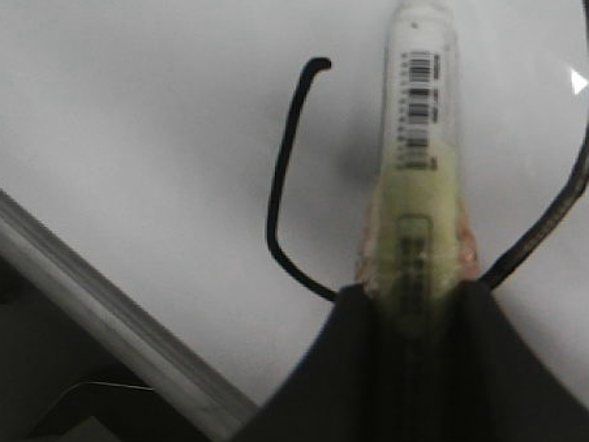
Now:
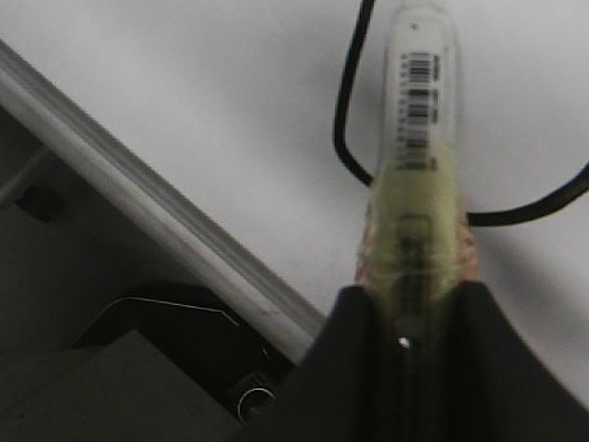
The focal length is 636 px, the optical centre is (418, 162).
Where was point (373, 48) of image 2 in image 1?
[303, 154]
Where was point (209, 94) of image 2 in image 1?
[150, 196]
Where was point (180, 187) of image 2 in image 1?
[122, 285]
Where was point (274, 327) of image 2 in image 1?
[214, 425]
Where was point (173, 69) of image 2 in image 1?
[116, 173]
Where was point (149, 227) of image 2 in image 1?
[91, 326]
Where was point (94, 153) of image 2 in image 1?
[38, 253]
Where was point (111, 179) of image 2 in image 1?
[54, 279]
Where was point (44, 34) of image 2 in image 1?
out of view
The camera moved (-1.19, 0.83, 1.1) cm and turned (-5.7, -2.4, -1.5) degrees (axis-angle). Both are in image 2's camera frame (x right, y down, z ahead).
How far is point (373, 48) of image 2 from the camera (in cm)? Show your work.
Match in image 1: (303, 154)
Lens distortion: small
Without the rotation = (303, 154) rotated by (5.7, 2.4, 1.5) degrees = (331, 88)
Parallax in x = 331 - 373 = -42 px
Pixels from centre = 331 - 418 = -87 px
Depth = (focal length · move right - pixels from centre · move ahead) / parallax = (636 · (-1.19) - (-87) · 1.1) / (-42) = (-756.84 - (-95.7)) / (-42) = -661.14 / (-42) = 15.7 cm
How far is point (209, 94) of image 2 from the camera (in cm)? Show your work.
Match in image 1: (150, 196)
Lens distortion: small
Without the rotation = (150, 196) rotated by (5.7, 2.4, 1.5) degrees = (181, 126)
Parallax in y = 126 - 94 = 32 px
Pixels from centre = 126 - 162 = -36 px
Depth = (focal length · move down - pixels from centre · move ahead) / parallax = (636 · 0.83 - (-36) · 1.1) / 32 = (527.88 - (-39.6)) / 32 = 567.48 / 32 = 17.7 cm
